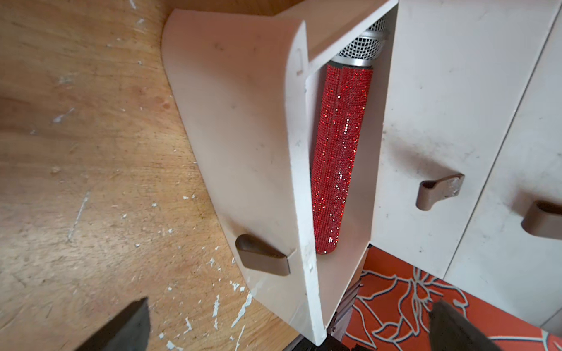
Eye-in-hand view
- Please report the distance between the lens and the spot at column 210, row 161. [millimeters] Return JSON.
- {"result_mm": 164}
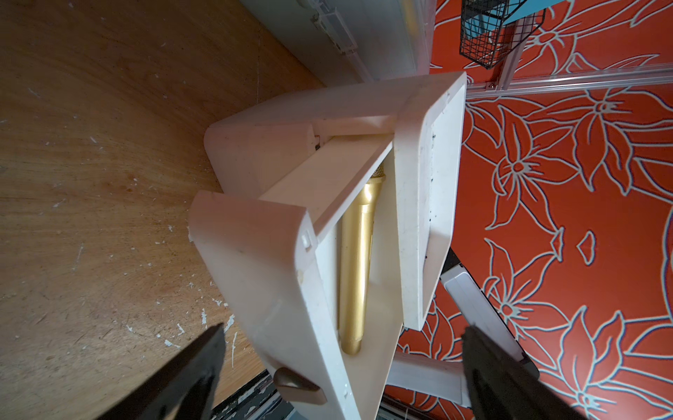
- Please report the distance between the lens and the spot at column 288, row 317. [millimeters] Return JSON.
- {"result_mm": 119}
